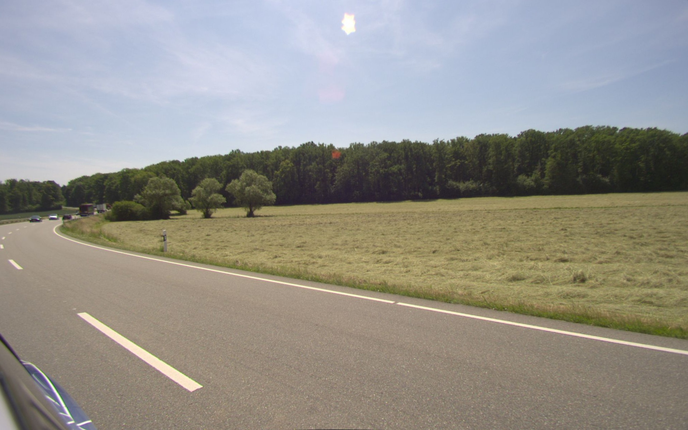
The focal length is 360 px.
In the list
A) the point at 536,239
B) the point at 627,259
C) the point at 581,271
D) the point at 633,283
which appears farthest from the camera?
the point at 536,239

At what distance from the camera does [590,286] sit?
35.4ft

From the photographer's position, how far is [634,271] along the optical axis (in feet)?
39.9

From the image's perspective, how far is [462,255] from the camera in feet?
62.0

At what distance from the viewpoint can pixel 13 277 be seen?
9625 millimetres

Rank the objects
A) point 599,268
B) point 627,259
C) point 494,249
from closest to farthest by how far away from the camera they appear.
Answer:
point 599,268 < point 627,259 < point 494,249

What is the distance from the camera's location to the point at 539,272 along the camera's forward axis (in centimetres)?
1248

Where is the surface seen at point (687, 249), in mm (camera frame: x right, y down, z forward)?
(15478, 1532, 15885)

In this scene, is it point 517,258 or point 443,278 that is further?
point 517,258

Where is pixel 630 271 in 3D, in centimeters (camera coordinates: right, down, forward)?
(996, 190, 1221)

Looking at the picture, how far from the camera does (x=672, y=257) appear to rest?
14.8 metres

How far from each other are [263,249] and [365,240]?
7805 millimetres

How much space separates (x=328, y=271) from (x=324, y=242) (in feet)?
46.3

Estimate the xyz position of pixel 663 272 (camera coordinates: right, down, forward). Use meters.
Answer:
(10.81, 1.90, 11.89)

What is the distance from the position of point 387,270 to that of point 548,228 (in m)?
21.1

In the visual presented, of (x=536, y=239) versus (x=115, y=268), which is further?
(x=536, y=239)

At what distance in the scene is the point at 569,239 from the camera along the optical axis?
2199cm

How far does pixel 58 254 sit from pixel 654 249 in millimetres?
28011

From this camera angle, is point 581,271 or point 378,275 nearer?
point 581,271

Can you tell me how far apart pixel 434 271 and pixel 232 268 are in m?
7.76

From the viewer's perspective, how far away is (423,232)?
33.8 m

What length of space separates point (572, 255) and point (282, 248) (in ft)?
61.1

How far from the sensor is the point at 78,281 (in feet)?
29.4
